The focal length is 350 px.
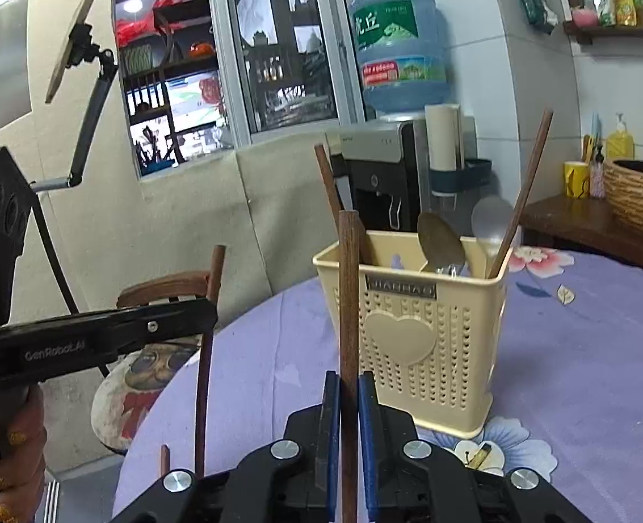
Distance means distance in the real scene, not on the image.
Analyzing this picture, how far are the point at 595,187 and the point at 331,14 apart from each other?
3.398 ft

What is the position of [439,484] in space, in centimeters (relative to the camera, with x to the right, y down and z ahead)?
(2.5, 4.8, 6.1)

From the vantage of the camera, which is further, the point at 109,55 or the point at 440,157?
the point at 440,157

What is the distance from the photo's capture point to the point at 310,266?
1.197 meters

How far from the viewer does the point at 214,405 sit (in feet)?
1.158

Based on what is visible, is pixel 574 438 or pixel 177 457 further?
pixel 177 457

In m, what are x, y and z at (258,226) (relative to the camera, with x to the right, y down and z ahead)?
(-0.198, -0.110, 1.088)

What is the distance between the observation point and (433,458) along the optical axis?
70mm

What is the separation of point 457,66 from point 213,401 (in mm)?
1045

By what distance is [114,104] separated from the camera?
0.816 metres

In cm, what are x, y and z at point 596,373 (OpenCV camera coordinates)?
(28.0, 11.0, 26.2)

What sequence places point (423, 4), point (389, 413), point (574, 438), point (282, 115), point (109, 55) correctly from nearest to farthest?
point (389, 413) → point (574, 438) → point (109, 55) → point (423, 4) → point (282, 115)

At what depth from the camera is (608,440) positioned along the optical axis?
189mm

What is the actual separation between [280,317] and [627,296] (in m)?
0.523

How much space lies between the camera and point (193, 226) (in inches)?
39.55

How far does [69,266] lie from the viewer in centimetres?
86.2

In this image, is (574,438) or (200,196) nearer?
(574,438)

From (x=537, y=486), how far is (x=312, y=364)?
348 millimetres

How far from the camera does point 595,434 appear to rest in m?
0.201

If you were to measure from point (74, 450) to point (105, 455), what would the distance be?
13.9 cm

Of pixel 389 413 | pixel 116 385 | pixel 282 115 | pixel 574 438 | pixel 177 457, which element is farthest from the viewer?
pixel 282 115

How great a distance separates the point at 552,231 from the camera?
0.711m

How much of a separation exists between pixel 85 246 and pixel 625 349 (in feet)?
3.999
